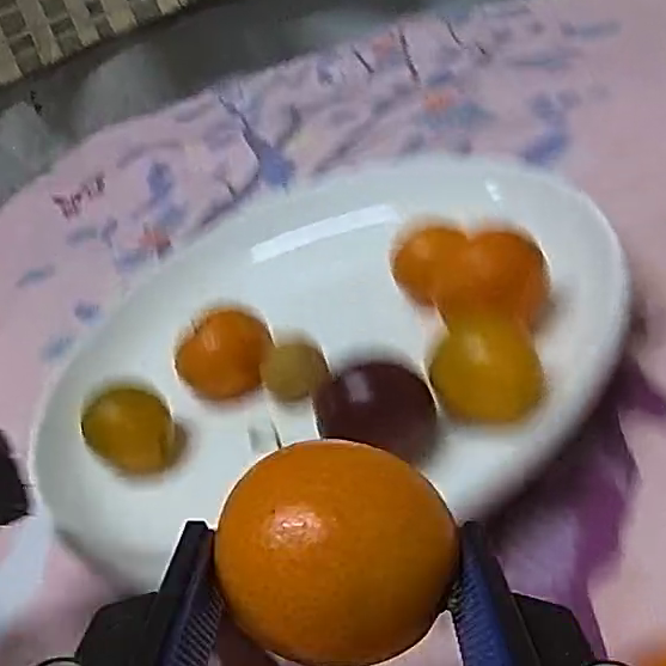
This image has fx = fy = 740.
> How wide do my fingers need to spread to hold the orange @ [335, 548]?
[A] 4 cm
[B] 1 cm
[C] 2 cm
A
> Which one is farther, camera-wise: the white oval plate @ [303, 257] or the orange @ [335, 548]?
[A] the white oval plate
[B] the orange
A
